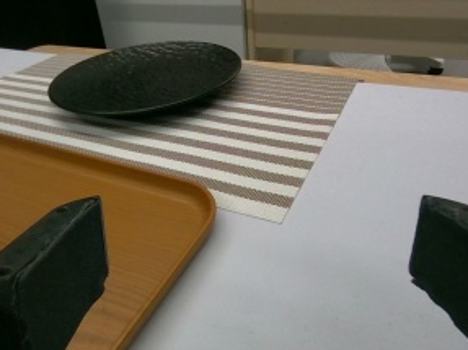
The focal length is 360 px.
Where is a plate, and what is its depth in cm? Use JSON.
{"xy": [147, 77], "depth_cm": 41.0}
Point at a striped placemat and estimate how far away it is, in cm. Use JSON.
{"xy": [238, 142], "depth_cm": 29.6}
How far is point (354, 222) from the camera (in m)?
0.212
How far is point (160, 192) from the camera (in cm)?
24.3
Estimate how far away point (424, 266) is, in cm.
9.3
